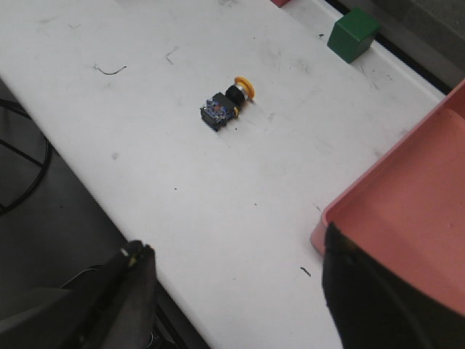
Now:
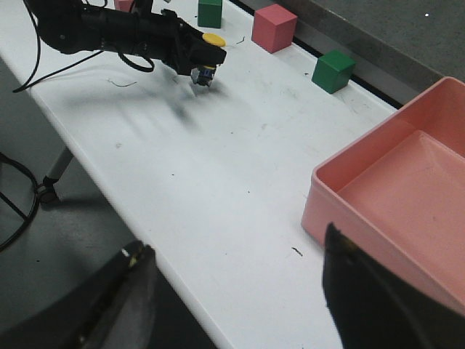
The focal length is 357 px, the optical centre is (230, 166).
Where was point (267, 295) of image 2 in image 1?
[275, 321]
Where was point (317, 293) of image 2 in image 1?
[324, 315]
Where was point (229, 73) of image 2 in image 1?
[230, 44]
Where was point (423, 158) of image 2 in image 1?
[449, 148]
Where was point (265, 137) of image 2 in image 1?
[273, 131]
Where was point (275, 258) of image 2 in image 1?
[284, 280]
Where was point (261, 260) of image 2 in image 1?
[270, 283]
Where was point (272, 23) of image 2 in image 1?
out of view
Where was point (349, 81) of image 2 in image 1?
[372, 43]
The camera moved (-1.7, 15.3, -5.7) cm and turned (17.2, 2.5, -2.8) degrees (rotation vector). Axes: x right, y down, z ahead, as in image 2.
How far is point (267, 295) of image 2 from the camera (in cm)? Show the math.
In image 1: (275, 321)
Lens distortion: small
Corrected for the turn = (275, 321) rotated by (-17.2, -2.5, 2.8) degrees = (255, 474)
Shift in y = 474 - 295 = 179 px
Pixels from centre = 474 - 166 = 308 px
Depth = (focal length · move down - pixels from centre · move ahead) / shift = (357 · 15.3 - 308 · (-5.7)) / 179 = (5462.1 - (-1755.6)) / 179 = 7217.7 / 179 = 40.3 cm
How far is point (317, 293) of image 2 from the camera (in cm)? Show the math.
In image 1: (324, 315)
Lens distortion: small
Corrected for the turn = (324, 315) rotated by (-17.2, -2.5, 2.8) degrees = (313, 466)
Shift in y = 466 - 293 = 173 px
Pixels from centre = 466 - 166 = 300 px
Depth = (focal length · move down - pixels from centre · move ahead) / shift = (357 · 15.3 - 300 · (-5.7)) / 173 = (5462.1 - (-1710)) / 173 = 7172.1 / 173 = 41.5 cm
